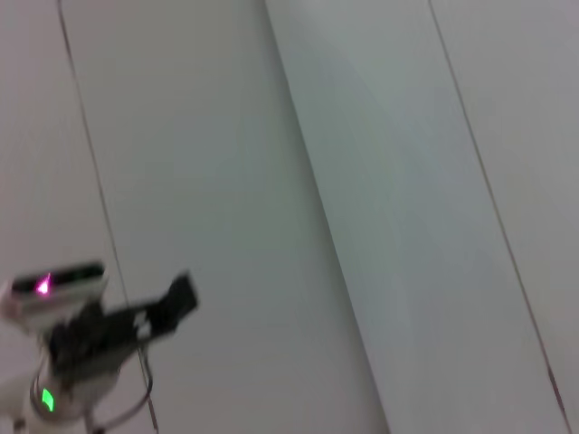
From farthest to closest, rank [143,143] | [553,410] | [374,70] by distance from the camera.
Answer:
[143,143] > [374,70] > [553,410]

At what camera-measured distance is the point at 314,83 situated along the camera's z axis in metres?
0.95

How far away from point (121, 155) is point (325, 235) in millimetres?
389

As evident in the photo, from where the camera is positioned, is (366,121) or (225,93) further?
(225,93)

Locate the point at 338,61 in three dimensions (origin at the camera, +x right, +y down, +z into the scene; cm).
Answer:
(6.8, -24.7, 86.6)

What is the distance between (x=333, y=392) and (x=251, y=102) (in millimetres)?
550

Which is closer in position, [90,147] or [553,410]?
[553,410]

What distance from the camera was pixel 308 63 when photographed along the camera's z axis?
955 millimetres

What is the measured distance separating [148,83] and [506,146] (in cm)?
62.8

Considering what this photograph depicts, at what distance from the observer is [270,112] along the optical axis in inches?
40.62

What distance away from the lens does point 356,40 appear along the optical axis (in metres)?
0.81

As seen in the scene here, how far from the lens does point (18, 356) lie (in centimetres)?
81.1

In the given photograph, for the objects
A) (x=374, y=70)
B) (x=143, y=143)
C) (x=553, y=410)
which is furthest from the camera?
(x=143, y=143)

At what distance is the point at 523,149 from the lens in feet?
1.91

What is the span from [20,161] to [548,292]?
0.78 m

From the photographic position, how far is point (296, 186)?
102.6 cm

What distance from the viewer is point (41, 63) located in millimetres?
914

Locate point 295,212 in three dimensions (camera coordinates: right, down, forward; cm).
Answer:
(0.0, -1.2, 101.7)

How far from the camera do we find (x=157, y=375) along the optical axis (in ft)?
2.87

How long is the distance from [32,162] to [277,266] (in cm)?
43.6

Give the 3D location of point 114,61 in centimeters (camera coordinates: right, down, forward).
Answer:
(-31.3, -27.3, 95.4)

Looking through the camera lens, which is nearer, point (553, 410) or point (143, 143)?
point (553, 410)

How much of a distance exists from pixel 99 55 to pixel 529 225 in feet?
2.44
